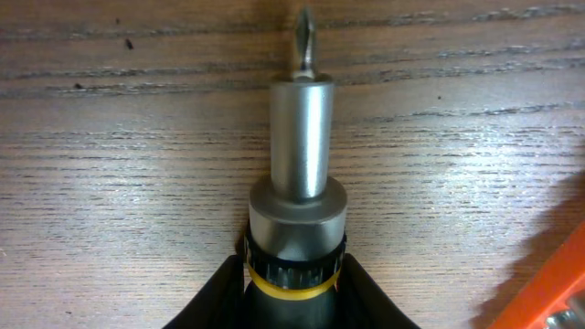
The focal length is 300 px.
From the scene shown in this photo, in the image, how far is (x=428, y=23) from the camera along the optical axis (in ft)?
0.194

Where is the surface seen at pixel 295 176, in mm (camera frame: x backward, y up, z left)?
(-63, -2, 0)

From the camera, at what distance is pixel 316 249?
0.066m

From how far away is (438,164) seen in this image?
0.258ft

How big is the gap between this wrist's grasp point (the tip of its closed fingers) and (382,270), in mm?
34

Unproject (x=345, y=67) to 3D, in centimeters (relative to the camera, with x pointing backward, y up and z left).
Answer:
(-6.4, 2.1, -1.1)

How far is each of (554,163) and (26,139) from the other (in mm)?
137

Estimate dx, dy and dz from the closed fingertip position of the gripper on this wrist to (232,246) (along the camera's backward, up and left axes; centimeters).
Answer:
(-0.1, 0.7, 1.9)

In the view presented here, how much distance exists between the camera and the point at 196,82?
0.216 ft

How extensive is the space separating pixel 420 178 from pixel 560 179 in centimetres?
4.0

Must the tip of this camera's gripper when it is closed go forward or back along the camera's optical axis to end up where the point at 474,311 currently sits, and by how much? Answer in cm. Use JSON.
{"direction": "forward", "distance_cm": 2.6}

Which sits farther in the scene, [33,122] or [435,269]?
[435,269]

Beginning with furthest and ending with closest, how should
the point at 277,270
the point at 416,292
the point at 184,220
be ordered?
the point at 416,292
the point at 184,220
the point at 277,270

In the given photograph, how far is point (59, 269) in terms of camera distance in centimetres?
10.2

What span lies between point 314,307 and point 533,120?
0.071 m

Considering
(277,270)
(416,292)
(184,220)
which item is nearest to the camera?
(277,270)

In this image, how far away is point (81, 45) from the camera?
0.199 feet

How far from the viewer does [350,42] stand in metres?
0.061

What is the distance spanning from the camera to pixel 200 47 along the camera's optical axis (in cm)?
6.1

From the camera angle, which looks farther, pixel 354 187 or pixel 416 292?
pixel 416 292

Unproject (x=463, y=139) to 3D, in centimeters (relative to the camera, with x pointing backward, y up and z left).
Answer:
(-7.4, 0.6, -4.3)

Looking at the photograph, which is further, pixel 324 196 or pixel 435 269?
pixel 435 269

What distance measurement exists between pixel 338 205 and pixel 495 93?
0.145ft

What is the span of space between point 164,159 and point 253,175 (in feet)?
0.077

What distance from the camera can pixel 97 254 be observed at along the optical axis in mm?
98

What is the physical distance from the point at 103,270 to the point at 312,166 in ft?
0.292

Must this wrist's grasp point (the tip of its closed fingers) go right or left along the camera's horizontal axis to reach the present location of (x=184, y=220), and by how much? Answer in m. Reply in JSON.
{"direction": "left", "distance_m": 0.032}
